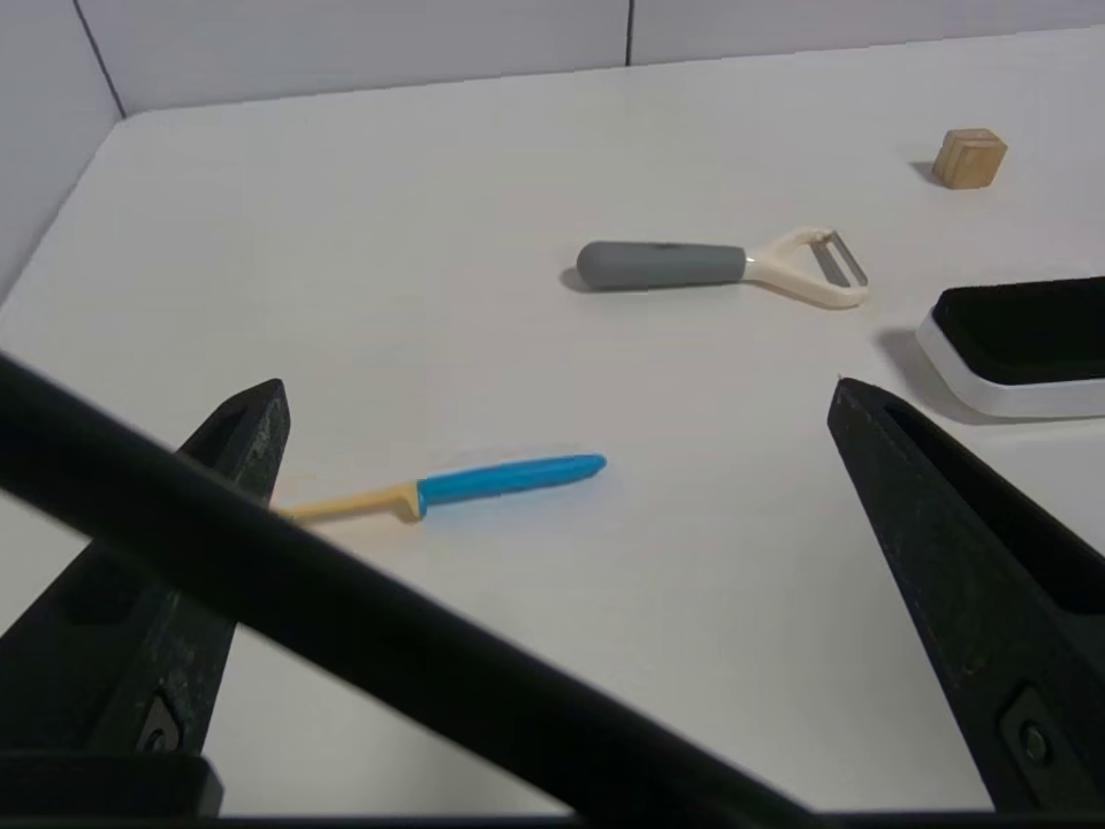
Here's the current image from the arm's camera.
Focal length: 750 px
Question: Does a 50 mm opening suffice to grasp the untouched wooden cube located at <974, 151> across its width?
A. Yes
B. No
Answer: A

